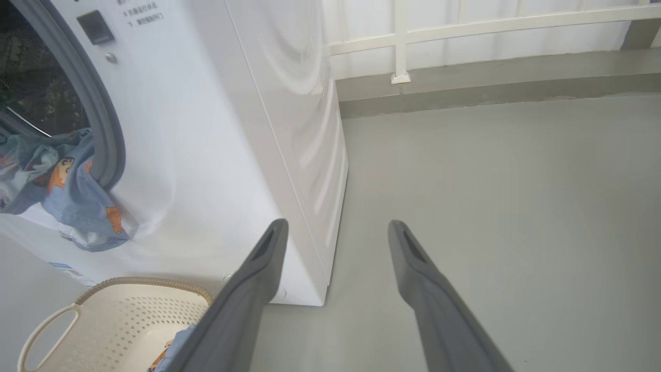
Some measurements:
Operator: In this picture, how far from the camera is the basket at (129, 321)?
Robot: I'd say 0.492 m.
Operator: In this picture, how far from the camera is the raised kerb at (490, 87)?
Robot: 0.887 m from the camera.
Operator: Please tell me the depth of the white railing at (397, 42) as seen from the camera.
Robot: It's about 0.963 m away.
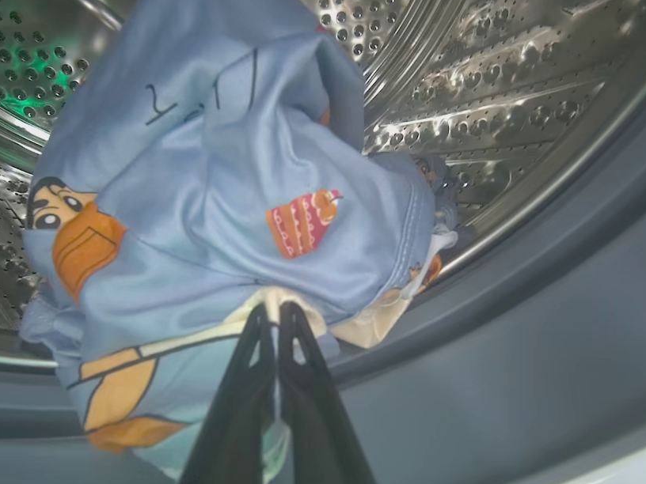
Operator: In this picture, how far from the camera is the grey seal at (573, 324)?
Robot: I'd say 0.131 m.
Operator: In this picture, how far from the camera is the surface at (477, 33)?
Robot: 0.345 m from the camera.
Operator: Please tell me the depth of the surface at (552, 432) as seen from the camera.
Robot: It's about 0.117 m away.
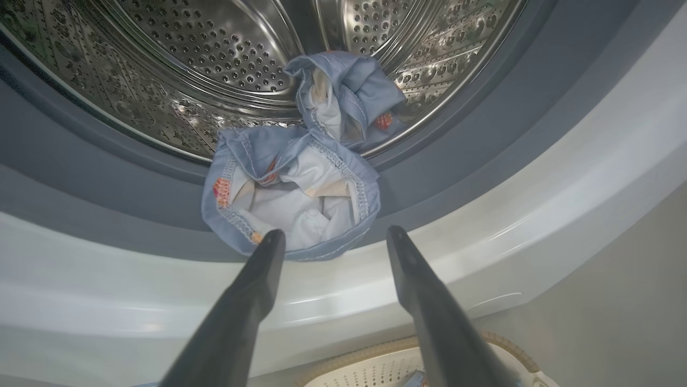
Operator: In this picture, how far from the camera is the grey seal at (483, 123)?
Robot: I'd say 0.178 m.
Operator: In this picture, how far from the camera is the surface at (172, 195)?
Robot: 0.167 m from the camera.
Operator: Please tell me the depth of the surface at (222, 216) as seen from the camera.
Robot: It's about 0.165 m away.
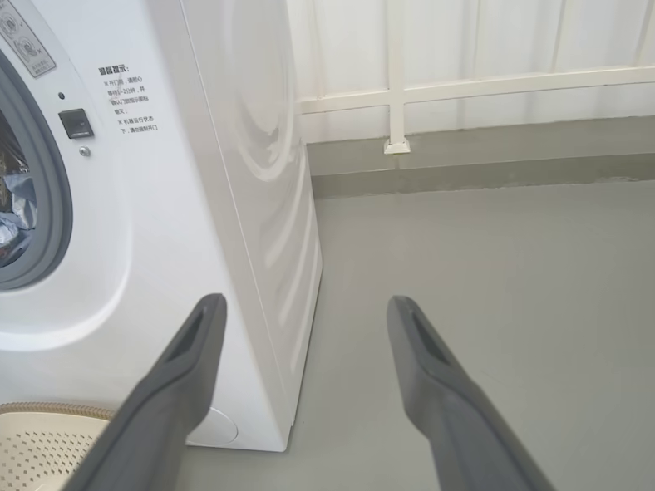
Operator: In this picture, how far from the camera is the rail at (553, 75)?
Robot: I'd say 1.151 m.
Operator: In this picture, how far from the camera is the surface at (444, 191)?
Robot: 1.177 m from the camera.
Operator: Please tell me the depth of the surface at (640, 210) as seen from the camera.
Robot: It's about 0.978 m away.
